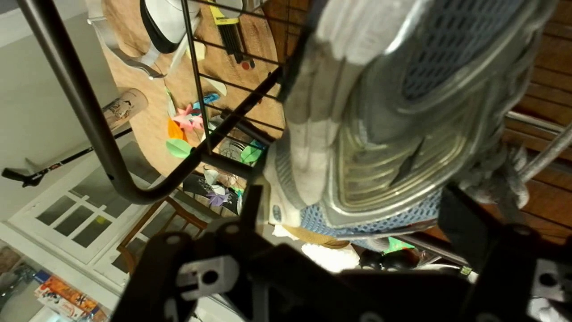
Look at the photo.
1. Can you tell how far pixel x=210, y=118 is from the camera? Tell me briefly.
Roughly 0.76 m.
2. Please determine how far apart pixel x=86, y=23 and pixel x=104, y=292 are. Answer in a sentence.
My estimate is 1.37 m.
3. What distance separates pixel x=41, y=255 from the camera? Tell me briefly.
About 1.76 m.
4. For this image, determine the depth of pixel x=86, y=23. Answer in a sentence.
I'd say 1.63 m.
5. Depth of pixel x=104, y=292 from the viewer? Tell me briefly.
1.70 m from the camera.
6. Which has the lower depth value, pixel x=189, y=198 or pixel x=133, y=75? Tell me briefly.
Pixel x=133, y=75, I think.
